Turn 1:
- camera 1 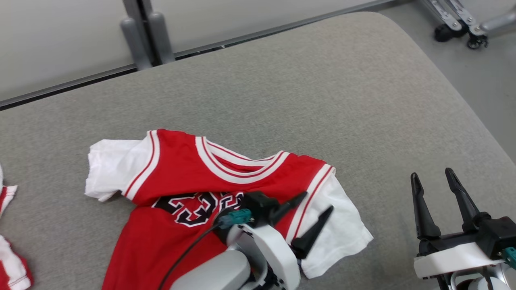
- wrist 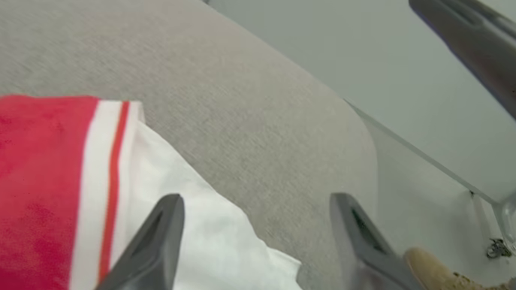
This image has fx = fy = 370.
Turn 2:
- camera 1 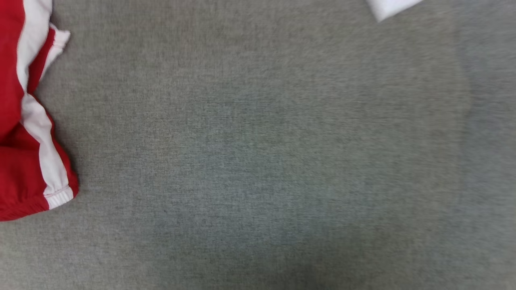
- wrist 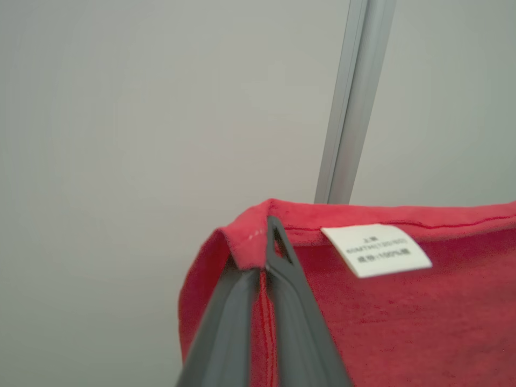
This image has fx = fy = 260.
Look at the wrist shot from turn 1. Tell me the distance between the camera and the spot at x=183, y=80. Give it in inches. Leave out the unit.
13.3
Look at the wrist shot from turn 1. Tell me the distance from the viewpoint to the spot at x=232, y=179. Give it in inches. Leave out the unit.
10.4
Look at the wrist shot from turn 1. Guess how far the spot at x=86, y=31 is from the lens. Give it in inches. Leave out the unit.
12.7
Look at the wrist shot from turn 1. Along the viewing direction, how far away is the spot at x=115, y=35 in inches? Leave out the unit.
13.5
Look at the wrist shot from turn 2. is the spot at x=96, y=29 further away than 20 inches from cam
no
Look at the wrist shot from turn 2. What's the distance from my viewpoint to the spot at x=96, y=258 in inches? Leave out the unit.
14.8
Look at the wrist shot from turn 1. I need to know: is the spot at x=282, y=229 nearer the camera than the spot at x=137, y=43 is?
yes
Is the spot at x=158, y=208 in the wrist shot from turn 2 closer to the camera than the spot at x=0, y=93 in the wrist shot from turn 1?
no
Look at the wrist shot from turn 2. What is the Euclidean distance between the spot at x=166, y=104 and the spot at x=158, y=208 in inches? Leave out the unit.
5.7
